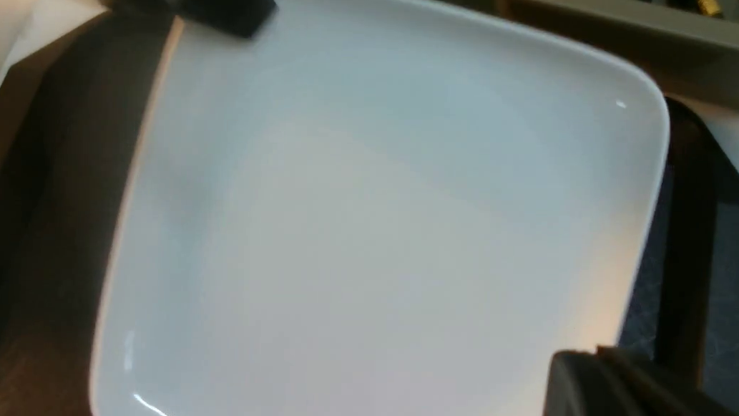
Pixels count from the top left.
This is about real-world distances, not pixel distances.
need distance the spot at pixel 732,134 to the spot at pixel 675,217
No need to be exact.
7 cm
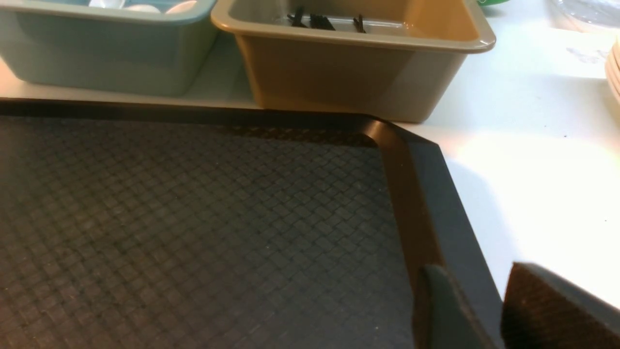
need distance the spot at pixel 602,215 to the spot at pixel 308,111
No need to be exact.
25 cm
